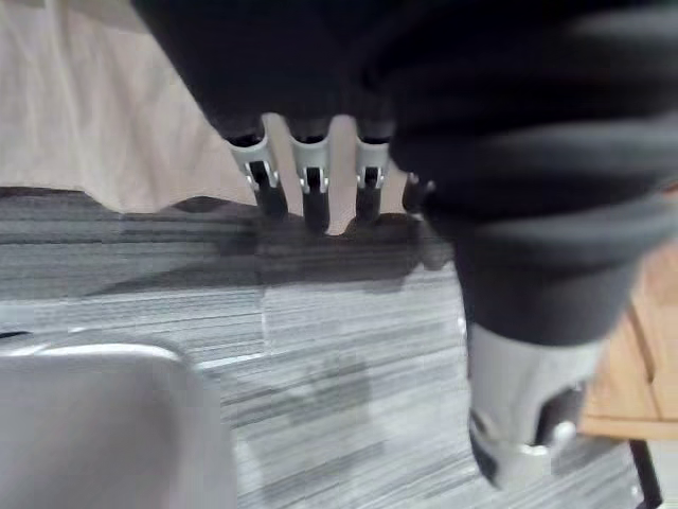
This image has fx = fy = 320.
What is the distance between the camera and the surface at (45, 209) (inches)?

about 18 in

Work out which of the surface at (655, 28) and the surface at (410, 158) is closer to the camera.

the surface at (655, 28)

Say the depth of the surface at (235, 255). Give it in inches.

about 22 in

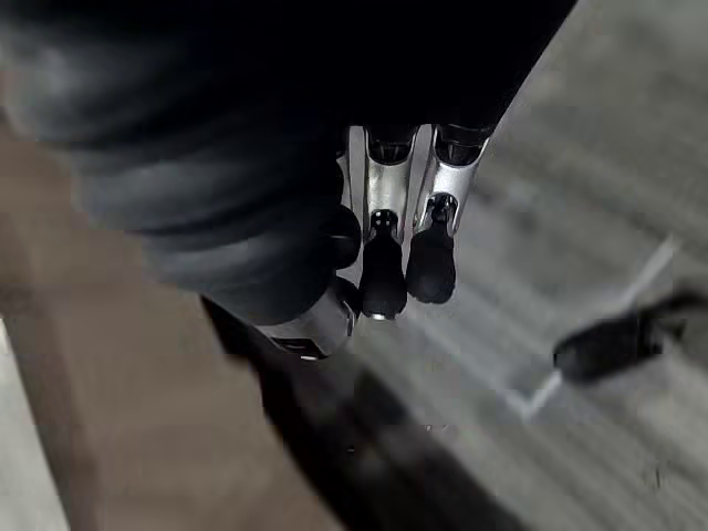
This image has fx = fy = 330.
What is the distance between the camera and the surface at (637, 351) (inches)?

about 18 in

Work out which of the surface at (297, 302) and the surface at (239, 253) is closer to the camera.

the surface at (239, 253)

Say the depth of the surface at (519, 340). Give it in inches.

about 21 in

